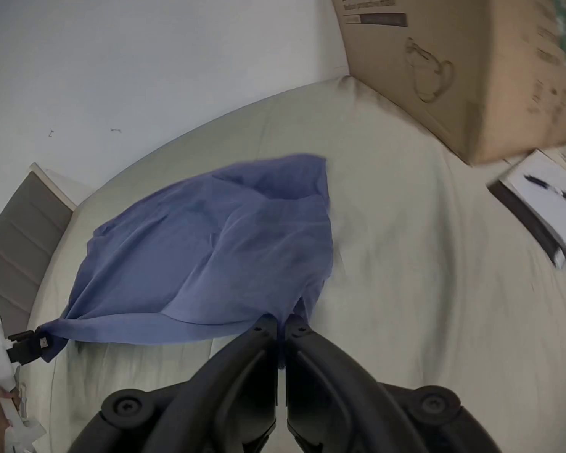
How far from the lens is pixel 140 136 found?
2.324ft

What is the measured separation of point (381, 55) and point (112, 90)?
888mm

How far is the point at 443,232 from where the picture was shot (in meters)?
0.214

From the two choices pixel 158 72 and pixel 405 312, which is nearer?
pixel 405 312

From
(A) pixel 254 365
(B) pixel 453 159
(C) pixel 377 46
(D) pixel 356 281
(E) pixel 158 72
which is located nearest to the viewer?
(A) pixel 254 365

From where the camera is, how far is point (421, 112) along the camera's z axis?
342 millimetres

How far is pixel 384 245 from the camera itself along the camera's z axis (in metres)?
0.232

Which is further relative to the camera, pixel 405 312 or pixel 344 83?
pixel 344 83

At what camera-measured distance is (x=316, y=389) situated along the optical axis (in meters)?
0.061

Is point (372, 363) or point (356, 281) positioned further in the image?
point (356, 281)

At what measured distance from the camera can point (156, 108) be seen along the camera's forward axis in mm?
642

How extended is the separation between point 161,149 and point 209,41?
1.397 ft

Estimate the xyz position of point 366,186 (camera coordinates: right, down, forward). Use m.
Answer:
(0.120, -0.057, 0.293)

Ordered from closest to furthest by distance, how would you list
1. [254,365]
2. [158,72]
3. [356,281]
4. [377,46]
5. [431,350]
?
[254,365] < [431,350] < [356,281] < [377,46] < [158,72]

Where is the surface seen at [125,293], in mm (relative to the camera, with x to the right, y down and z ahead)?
(-238, 101, 262)

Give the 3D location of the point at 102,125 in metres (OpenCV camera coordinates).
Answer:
(-0.739, -0.414, 0.620)

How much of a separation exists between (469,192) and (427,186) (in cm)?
6.7

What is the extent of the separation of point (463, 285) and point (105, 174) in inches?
49.03

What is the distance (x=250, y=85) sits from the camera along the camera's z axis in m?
0.648

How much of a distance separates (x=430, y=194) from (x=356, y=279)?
0.161 metres

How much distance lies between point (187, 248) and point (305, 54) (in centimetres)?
71.4

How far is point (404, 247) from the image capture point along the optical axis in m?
0.222

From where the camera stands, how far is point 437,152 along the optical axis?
290 millimetres
